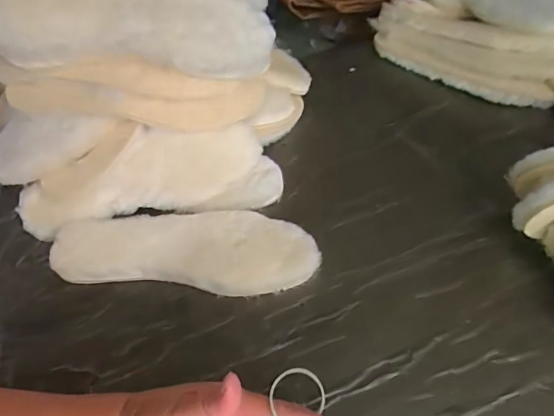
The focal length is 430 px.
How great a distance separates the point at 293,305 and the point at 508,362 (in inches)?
7.94

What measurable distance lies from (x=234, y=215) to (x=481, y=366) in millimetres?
281

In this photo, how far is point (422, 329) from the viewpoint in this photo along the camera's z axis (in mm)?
410

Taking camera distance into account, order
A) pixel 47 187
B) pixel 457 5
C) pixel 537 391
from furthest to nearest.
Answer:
1. pixel 457 5
2. pixel 47 187
3. pixel 537 391

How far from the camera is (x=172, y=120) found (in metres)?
0.463

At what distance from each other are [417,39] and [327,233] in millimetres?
333

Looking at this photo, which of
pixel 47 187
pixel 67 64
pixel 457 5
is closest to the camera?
pixel 67 64

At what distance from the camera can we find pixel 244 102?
489 millimetres

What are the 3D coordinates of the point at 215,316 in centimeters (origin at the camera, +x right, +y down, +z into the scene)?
(-6.1, 10.8, 42.9)

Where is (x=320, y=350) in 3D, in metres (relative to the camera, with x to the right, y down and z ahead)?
(0.041, 0.133, 0.402)

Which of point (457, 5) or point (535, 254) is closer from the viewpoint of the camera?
point (535, 254)

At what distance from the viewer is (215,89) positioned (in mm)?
462

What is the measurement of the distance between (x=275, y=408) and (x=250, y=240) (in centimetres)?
18.3

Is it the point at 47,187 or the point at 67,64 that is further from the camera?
the point at 47,187

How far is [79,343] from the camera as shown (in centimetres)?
41.8

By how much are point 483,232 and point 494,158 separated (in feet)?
0.371

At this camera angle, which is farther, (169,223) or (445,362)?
(169,223)

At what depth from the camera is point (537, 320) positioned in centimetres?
40.9

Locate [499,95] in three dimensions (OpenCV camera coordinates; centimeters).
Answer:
(29.8, -15.1, 57.5)

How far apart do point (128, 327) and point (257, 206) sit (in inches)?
7.40

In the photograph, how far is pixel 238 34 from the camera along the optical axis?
17.35 inches

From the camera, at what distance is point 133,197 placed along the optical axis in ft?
1.588

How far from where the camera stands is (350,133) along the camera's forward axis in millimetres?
568
